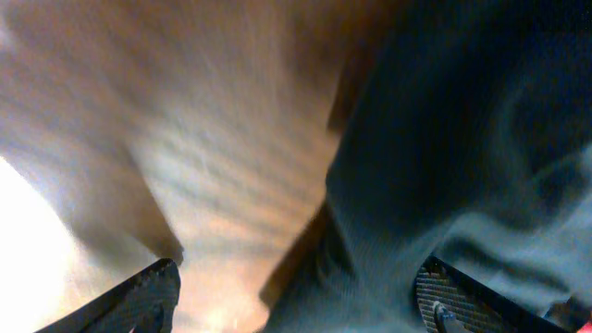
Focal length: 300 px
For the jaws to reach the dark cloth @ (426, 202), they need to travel 4.3 cm right, 1.9 cm up and 1.2 cm forward.
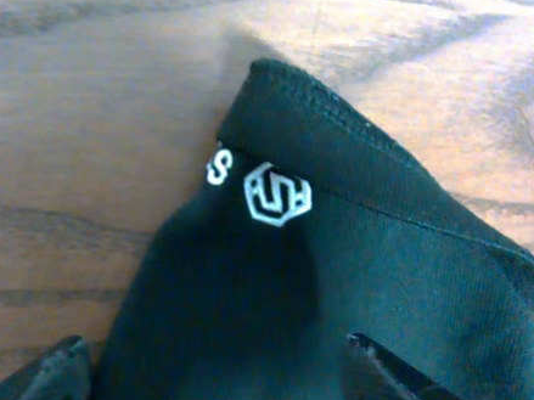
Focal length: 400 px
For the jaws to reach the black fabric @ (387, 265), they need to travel 5.3 cm right, 0.6 cm up and 3.0 cm forward.
